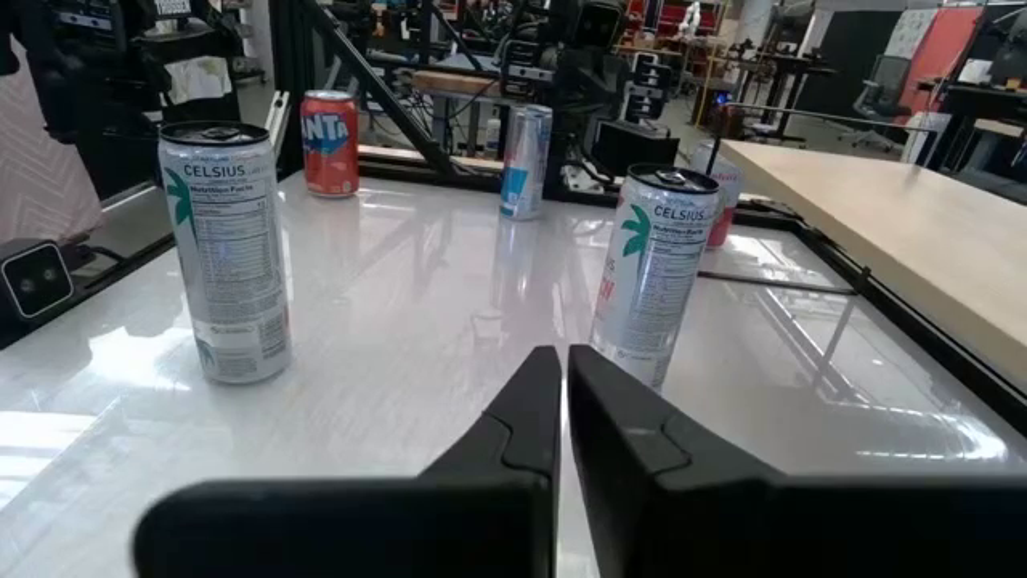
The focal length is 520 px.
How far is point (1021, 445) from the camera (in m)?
0.371
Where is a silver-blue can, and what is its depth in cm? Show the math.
Location: (530, 118)
Edges: (518, 219), (532, 105)
Size in pixels = √((532 − 518)² + (219 − 105)²) = 115 px
Physical size ≈ 13.7 cm
Depth = focal length × physical size / size in pixels = 520 × 13.7 / 115 = 61.9 cm
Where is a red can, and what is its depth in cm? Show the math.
Location: (329, 109)
Edges: (328, 90), (330, 196)
Size in pixels = √((330 − 328)² + (196 − 90)²) = 106 px
Physical size ≈ 12.4 cm
Depth = focal length × physical size / size in pixels = 520 × 12.4 / 106 = 60.8 cm
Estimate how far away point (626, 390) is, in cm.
8.4
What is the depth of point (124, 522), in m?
0.243
